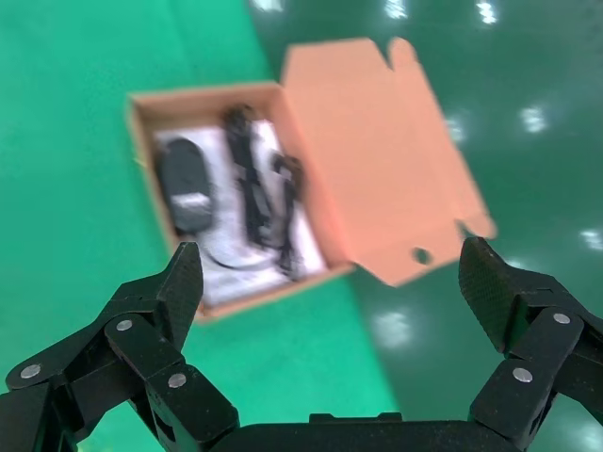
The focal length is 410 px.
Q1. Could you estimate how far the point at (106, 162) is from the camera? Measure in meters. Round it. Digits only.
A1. 0.44

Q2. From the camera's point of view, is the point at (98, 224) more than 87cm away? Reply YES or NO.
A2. NO

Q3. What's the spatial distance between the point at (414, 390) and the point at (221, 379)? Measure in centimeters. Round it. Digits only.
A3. 24

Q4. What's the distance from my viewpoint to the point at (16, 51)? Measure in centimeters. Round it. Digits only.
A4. 44

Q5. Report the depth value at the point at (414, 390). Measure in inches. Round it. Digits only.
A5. 20

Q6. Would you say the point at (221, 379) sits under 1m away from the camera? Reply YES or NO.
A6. YES

